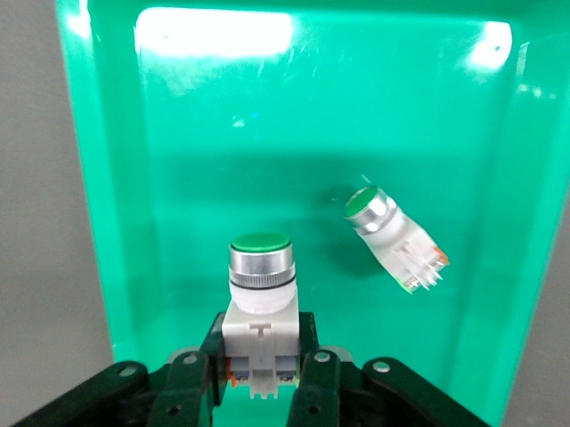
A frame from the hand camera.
Between the green button at 259,294 and the green tray at 223,116, the distance is 11.4 cm.
The direct distance between the spot at pixel 75,38 and the spot at pixel 371,197 works out to 16.7 cm.
The spot at pixel 245,21 has a depth from the camera of 18.5 cm.
